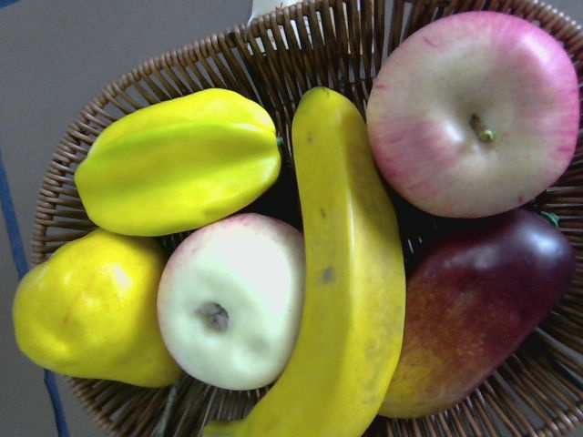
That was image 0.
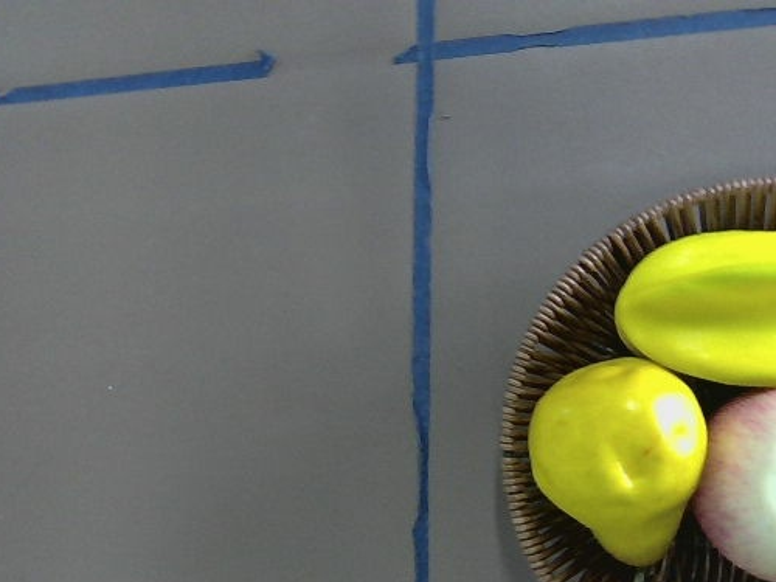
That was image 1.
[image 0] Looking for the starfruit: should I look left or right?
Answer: left
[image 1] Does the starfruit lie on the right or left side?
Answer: right
